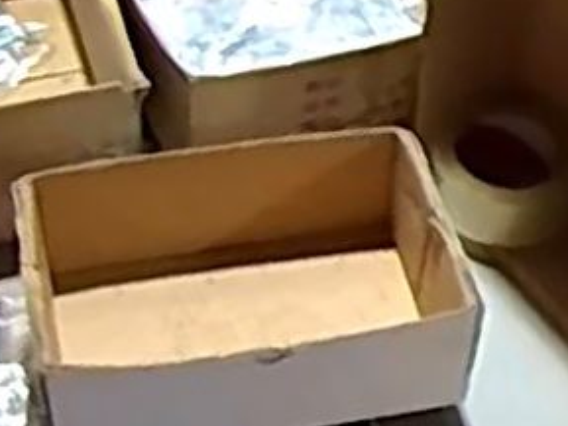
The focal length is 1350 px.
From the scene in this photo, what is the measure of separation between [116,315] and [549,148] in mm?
334

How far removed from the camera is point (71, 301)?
914 mm

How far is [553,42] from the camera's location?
3.174ft

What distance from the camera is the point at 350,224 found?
0.933 m

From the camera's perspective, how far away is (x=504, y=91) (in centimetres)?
99.4

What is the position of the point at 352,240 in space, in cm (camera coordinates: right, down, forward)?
(4.8, 1.9, 93.9)

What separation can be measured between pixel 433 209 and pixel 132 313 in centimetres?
21.5

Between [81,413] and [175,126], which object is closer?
[81,413]

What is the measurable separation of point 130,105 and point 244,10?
241 mm

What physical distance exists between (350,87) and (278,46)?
168 millimetres

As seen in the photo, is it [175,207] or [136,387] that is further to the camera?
[175,207]

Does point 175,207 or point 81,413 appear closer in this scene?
point 81,413

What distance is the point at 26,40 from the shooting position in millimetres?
1164

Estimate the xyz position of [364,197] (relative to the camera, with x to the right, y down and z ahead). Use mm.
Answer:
(55, -11, 914)

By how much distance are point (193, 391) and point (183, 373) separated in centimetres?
2.0

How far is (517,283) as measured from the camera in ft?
3.164

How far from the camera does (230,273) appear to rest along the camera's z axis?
3.046ft

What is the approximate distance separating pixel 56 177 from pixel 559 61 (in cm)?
37.0

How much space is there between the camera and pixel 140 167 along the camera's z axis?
2.933ft

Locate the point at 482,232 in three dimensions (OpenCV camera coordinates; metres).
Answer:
(0.145, 0.014, 0.987)

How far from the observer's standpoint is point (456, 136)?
1013 mm
